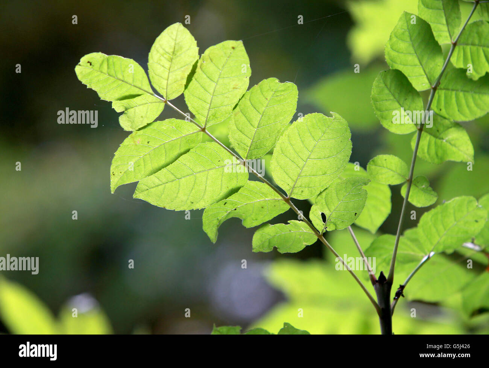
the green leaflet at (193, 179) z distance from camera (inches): 11.3
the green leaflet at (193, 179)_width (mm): 33
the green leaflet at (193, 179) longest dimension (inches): 2.5
